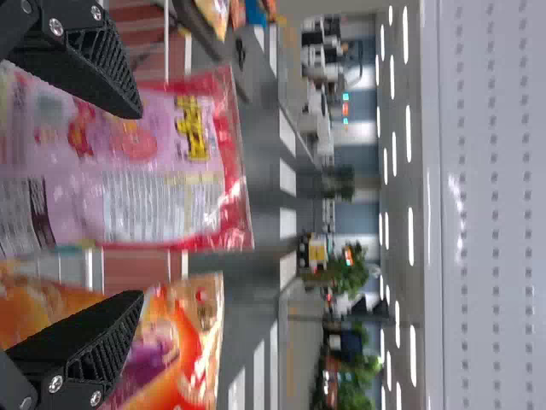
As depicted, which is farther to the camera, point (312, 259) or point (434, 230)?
point (312, 259)

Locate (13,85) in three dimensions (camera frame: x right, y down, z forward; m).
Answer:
(-0.183, -0.082, 0.231)

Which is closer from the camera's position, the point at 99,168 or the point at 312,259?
the point at 99,168

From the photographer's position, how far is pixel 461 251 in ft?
0.914

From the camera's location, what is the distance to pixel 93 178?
0.239 metres

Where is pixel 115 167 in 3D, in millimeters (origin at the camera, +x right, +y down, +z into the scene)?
(-118, -26, 246)

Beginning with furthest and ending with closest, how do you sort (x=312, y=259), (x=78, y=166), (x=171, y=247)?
(x=312, y=259), (x=171, y=247), (x=78, y=166)

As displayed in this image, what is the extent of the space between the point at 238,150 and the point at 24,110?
6.49 inches

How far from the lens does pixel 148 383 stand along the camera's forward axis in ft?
0.827

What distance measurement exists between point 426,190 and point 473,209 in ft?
0.135

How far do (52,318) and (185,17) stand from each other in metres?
0.986

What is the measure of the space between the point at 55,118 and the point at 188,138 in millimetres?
93

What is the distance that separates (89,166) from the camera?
0.779ft

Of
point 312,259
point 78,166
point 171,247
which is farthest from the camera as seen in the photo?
point 312,259

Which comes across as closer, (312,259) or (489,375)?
(489,375)

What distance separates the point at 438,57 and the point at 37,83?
31.8 cm

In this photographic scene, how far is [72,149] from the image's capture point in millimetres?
233

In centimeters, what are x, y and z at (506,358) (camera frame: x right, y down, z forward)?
(18.6, 12.6, 27.0)

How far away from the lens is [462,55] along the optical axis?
0.284 m

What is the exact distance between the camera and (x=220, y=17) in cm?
110.7

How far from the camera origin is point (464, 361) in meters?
0.275

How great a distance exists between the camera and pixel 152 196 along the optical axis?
0.852 ft

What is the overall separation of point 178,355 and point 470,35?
0.362m
